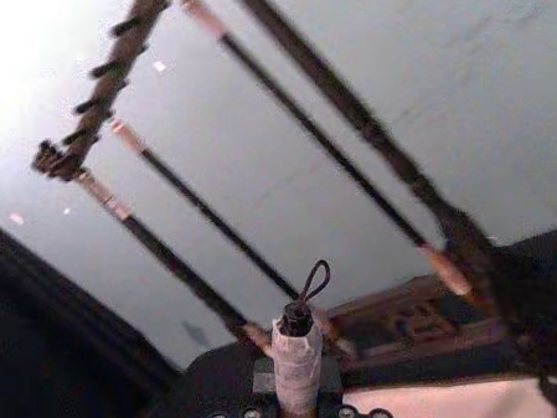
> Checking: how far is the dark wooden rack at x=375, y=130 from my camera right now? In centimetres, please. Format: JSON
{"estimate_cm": 25.0}
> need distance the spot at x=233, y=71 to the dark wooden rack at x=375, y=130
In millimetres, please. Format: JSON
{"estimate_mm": 263}
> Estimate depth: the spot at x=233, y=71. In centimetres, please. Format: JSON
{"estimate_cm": 47.7}
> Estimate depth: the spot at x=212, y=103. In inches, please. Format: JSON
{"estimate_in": 20.4}
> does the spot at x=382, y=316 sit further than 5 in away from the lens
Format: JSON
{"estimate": true}
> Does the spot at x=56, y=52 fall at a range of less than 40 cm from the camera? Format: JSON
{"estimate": false}
